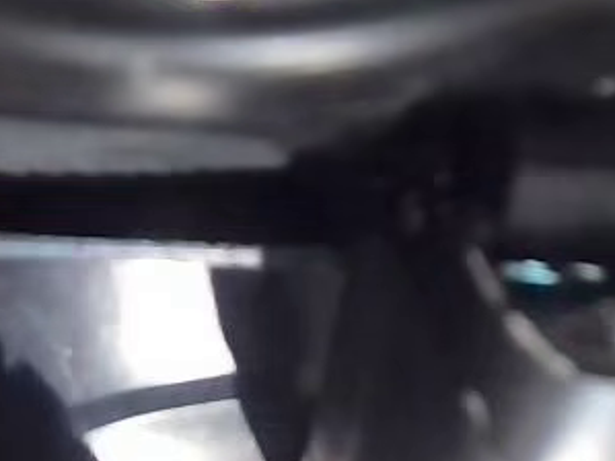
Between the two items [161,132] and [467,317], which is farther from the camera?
[161,132]

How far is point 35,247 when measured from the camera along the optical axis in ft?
0.22

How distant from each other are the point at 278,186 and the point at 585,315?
40 millimetres

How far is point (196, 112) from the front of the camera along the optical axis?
79mm

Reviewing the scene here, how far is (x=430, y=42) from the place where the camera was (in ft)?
0.28

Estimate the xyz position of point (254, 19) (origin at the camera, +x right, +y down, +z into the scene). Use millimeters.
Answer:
(-7, -27, 84)

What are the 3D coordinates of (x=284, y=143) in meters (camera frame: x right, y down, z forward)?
(-0.003, -0.010, 0.077)

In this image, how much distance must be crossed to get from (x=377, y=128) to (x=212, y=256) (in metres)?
0.02

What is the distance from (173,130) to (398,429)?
4.7cm

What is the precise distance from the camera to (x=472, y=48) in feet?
0.28

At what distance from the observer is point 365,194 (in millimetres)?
68

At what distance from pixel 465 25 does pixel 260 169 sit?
0.107 ft

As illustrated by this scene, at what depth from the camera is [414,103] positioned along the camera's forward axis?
7.2cm

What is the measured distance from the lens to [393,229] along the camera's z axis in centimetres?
6.0

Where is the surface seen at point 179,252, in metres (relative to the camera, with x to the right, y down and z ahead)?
(-0.014, 0.002, 0.067)

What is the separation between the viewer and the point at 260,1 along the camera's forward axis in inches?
3.35

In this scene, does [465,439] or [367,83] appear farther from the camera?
[367,83]

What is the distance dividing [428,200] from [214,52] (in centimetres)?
3.8

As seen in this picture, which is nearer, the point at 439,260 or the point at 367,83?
the point at 439,260

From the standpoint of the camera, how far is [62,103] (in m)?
0.08

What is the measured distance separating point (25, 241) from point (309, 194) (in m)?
0.03
